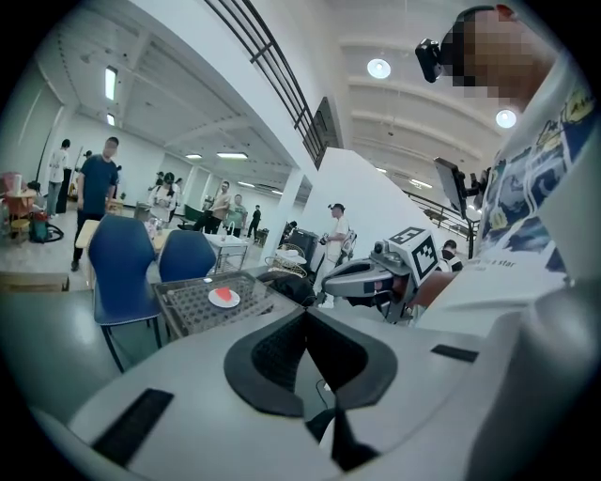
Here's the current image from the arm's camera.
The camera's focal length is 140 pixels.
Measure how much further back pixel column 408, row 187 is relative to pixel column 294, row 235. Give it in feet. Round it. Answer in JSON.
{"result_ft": 9}
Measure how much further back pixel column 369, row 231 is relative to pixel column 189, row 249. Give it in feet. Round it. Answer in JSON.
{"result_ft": 8}
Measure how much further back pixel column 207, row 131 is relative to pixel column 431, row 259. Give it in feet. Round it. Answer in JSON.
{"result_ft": 7}
